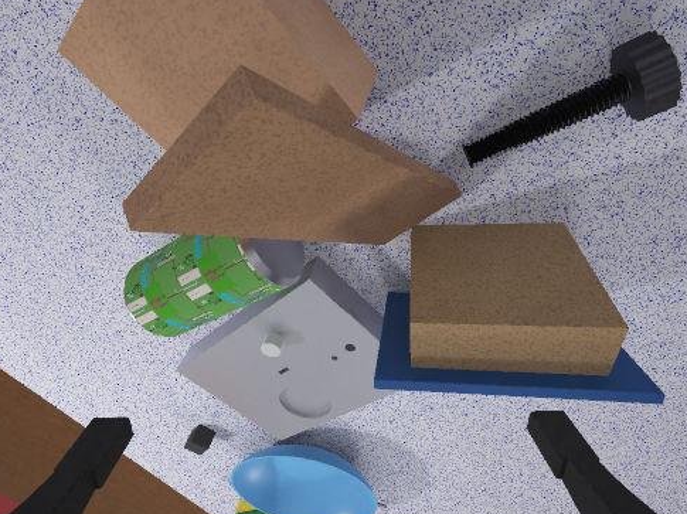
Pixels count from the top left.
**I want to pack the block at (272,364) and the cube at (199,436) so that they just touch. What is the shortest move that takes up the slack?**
11 centimeters

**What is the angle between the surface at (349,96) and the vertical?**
1°

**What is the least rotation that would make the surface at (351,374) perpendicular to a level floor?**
90°

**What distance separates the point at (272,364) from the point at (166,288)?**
13 centimeters

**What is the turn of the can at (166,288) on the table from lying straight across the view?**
33°

